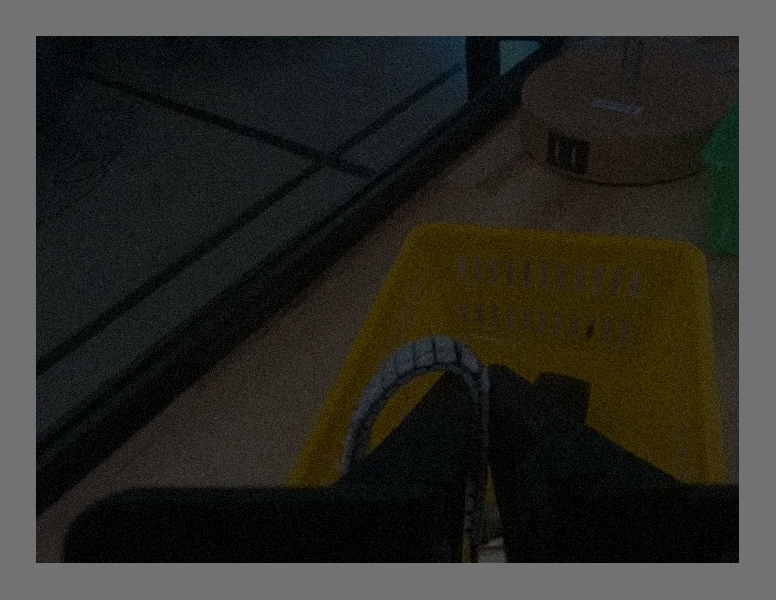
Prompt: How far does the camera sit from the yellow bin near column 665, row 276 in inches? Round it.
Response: 6 inches

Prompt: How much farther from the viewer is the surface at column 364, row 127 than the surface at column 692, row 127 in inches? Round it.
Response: 78 inches

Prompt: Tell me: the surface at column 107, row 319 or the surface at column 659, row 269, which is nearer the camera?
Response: The surface at column 659, row 269

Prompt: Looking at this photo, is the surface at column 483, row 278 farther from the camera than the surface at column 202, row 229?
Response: No

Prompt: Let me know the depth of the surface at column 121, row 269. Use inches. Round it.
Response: 73 inches

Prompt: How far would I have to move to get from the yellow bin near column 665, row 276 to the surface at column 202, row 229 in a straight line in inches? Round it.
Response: 77 inches

